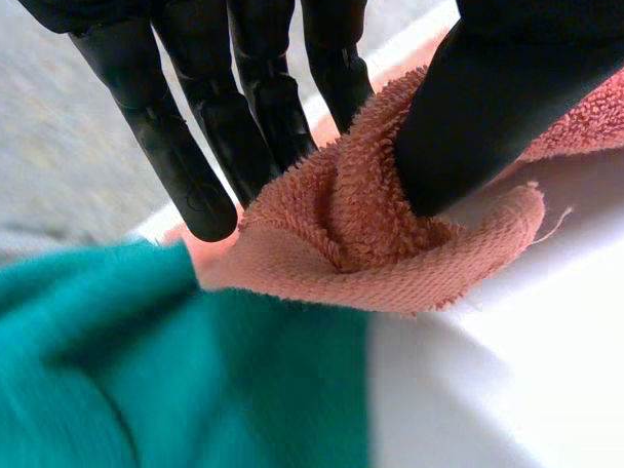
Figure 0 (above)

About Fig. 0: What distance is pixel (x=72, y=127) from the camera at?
53.2 centimetres.
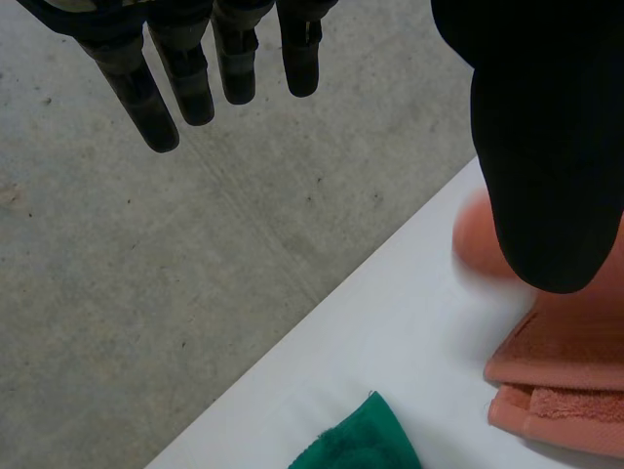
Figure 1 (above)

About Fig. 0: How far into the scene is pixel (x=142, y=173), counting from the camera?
58.3 centimetres.
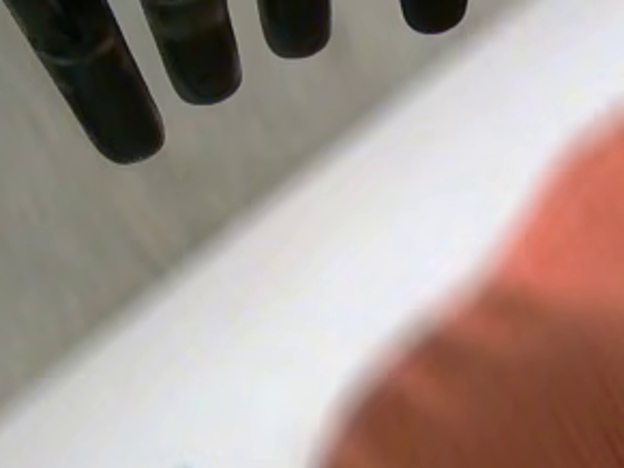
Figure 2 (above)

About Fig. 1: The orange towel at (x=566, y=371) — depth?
23.0 centimetres.
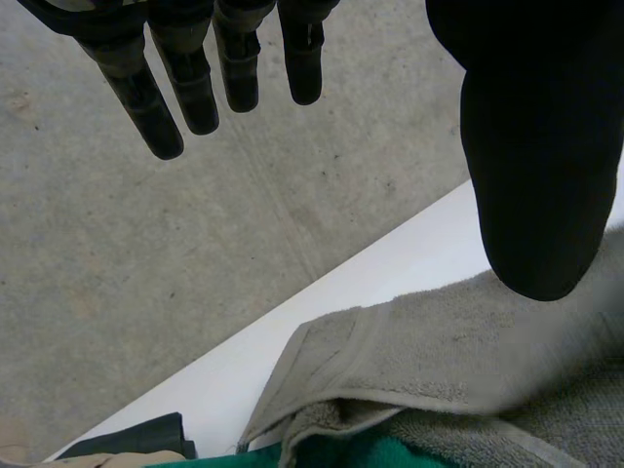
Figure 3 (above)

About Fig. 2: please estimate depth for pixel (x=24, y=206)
60.9 centimetres.
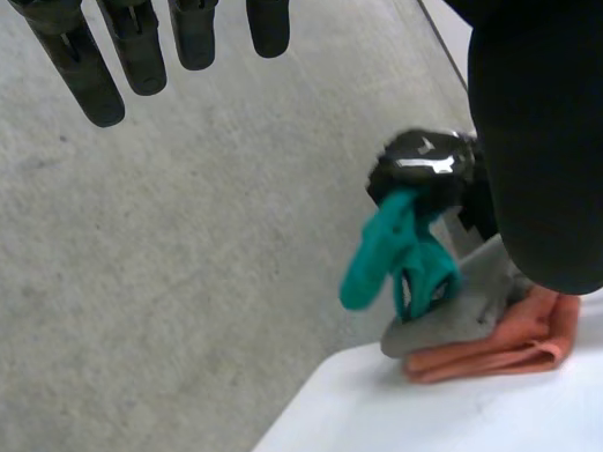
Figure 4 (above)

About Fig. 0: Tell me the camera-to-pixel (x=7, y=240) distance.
53.2 centimetres.
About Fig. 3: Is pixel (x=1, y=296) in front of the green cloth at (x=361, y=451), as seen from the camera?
No.
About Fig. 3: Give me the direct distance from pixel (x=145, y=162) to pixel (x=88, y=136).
7.6 centimetres.
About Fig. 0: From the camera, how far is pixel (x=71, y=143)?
53.6 centimetres.
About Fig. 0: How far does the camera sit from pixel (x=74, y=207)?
55.7 centimetres.
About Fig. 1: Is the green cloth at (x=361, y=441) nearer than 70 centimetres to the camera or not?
Yes.
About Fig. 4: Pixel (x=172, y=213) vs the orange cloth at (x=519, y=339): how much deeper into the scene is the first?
22.7 centimetres.
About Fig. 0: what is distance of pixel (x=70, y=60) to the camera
51.3 centimetres.
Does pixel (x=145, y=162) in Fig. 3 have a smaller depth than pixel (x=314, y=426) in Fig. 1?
No.
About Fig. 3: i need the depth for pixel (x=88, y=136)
50.6 centimetres.
